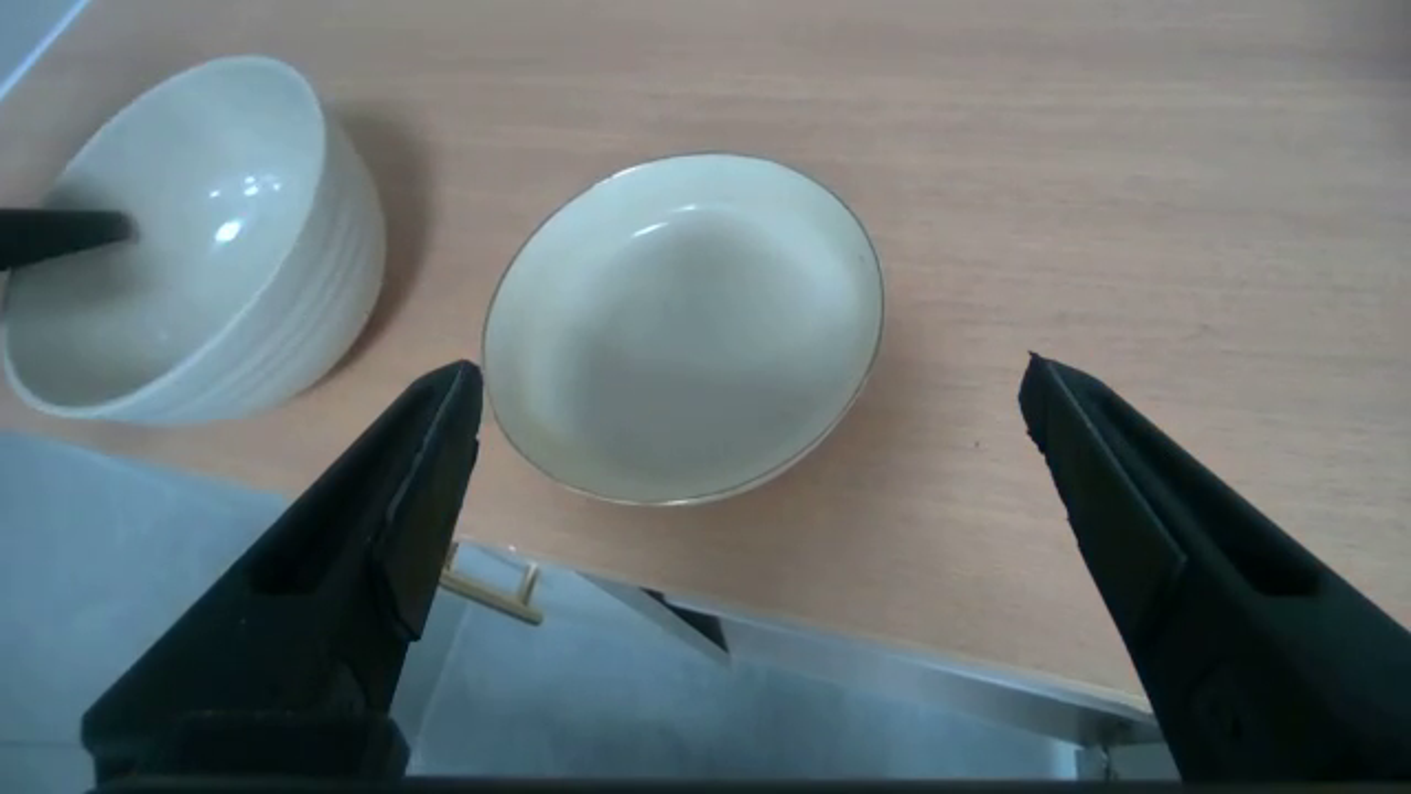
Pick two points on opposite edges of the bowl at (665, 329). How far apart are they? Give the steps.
Actual span ~ 14.5 cm
Edges: (486, 329), (880, 329)
Apparent span = 880 - 486 = 394 px
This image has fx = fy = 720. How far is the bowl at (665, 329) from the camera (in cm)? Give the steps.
Depth = focal length * actual span / apparent span = 720 * 14.5 / 394 = 26.5 cm
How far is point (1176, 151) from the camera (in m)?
0.276
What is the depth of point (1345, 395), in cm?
21.6
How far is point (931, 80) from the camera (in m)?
0.323
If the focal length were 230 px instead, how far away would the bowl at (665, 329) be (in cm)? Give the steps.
Depth = focal length * actual span / apparent span = 230 * 14.5 / 394 = 8.5 cm
